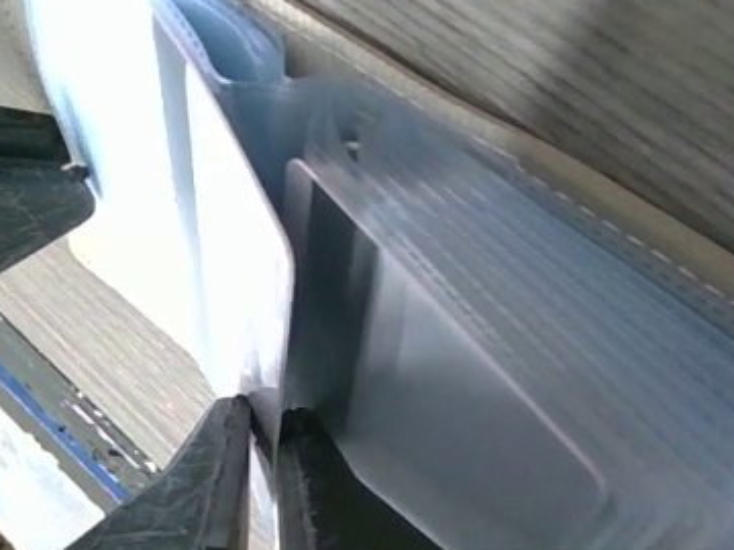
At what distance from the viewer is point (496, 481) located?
103 mm

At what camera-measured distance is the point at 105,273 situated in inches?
8.00

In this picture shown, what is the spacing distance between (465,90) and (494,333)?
29 mm

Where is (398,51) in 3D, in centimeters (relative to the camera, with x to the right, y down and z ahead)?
(0.4, -2.7, 10.7)

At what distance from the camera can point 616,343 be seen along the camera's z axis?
0.093 meters

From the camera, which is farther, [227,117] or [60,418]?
[60,418]

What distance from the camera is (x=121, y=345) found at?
24.1 centimetres

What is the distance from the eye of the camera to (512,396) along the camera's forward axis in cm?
9.5

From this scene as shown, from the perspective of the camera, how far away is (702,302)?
0.310 feet

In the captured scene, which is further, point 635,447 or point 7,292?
point 7,292

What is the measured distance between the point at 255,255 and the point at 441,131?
1.12 inches

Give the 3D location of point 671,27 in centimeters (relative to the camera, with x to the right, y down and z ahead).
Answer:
(2.7, -2.2, 8.4)

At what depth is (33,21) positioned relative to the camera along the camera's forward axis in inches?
5.83

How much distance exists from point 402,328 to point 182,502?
0.032m

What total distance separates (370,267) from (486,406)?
0.067 feet

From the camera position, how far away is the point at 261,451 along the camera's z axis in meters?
0.143

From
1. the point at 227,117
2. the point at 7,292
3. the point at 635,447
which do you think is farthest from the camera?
the point at 7,292

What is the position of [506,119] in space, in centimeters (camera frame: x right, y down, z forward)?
(1.6, -1.8, 10.3)

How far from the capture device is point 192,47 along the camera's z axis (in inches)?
4.71

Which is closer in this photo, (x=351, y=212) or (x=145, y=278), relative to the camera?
(x=351, y=212)

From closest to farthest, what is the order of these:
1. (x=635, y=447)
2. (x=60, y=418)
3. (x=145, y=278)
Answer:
(x=635, y=447) < (x=145, y=278) < (x=60, y=418)
